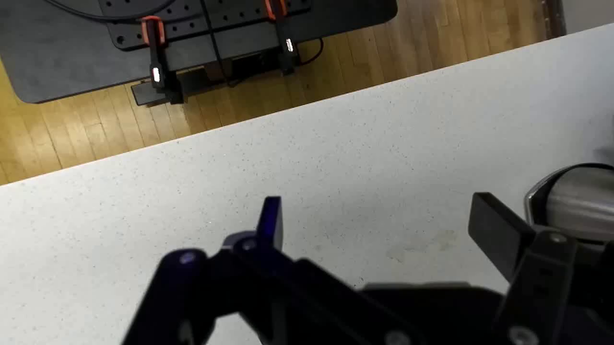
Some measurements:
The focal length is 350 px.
Between the spot at pixel (x=510, y=66) and the spot at pixel (x=120, y=44), the nearer to the camera turns out to be the spot at pixel (x=120, y=44).
In this image, the depth of the spot at pixel (x=189, y=31) is roughly 0.522 m.
Taking depth into account, the spot at pixel (x=510, y=66) and the spot at pixel (x=51, y=242) are 0.786 m apart.
From where the picture was taken, the spot at pixel (x=51, y=242) is about 0.495 m away.
The spot at pixel (x=435, y=168) lies at roughly 0.617 m from the camera.
